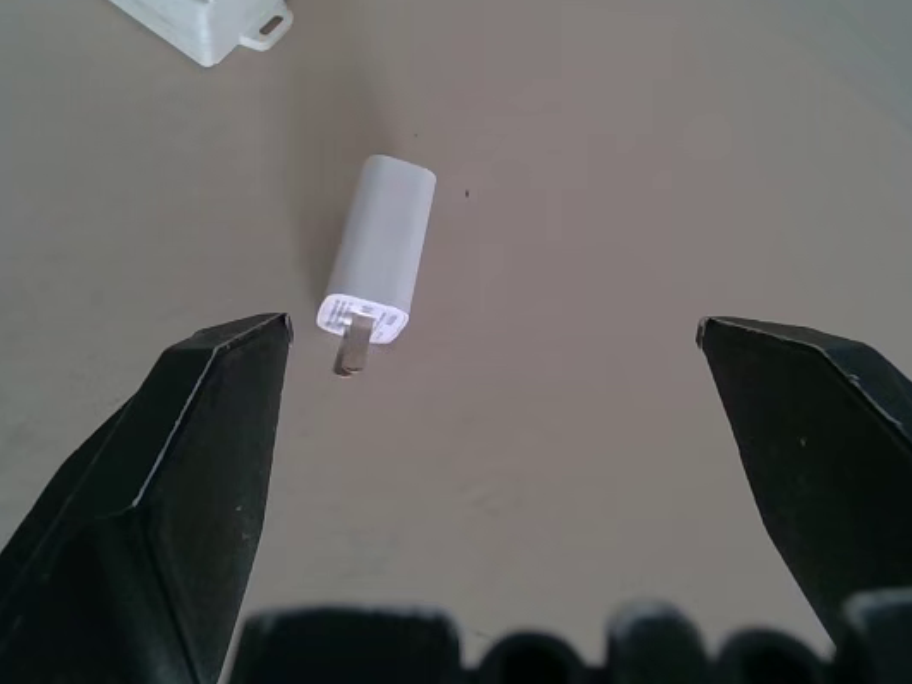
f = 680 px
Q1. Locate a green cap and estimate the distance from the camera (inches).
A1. I don't see a green cap.

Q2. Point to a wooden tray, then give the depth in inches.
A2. I can't see the wooden tray here.

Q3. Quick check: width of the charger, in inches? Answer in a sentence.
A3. The width across the charger works out to 0.9 in.

